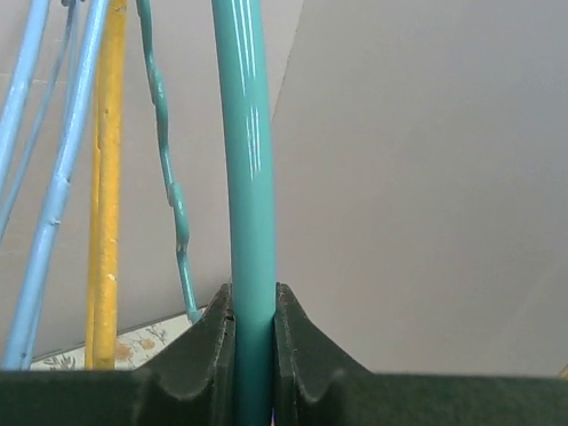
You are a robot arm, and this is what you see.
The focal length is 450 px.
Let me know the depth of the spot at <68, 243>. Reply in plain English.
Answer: Approximately 514 mm.
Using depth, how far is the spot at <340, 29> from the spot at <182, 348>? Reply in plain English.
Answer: roughly 514 mm
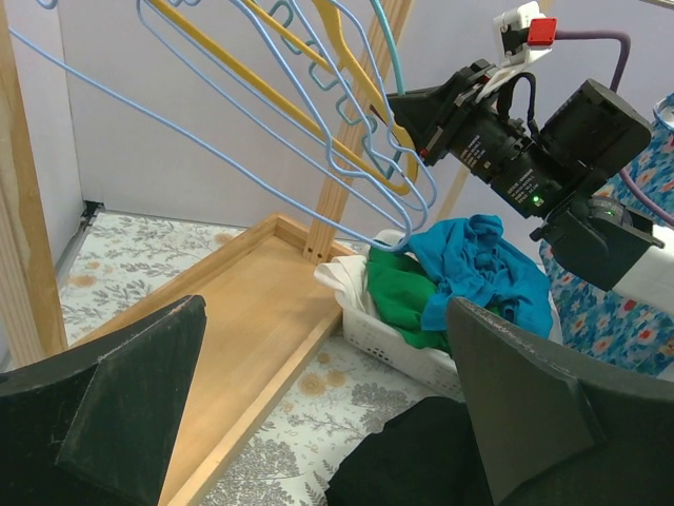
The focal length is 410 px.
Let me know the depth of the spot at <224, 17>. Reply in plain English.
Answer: Approximately 650 mm.
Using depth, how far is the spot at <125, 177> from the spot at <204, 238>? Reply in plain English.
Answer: roughly 190 mm
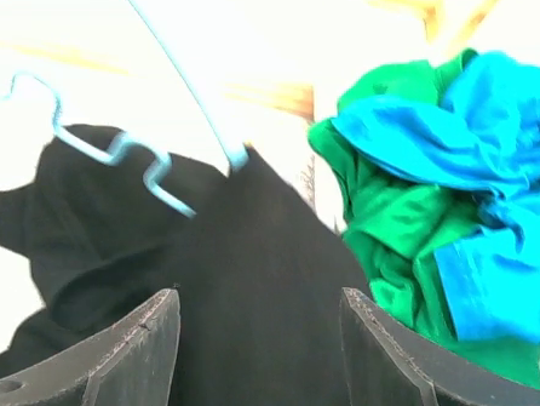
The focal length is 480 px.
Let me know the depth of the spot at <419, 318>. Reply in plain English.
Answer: Approximately 317 mm.
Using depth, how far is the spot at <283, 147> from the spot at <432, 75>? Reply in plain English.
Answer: roughly 168 mm
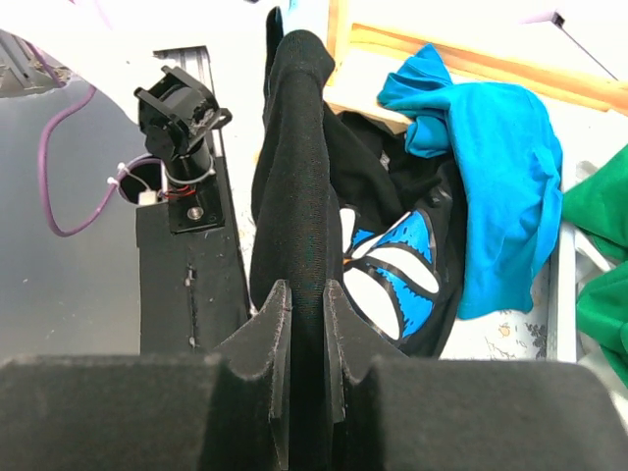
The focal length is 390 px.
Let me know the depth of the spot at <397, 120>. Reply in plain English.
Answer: Approximately 539 mm.
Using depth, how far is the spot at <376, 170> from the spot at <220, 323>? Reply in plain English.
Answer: roughly 249 mm
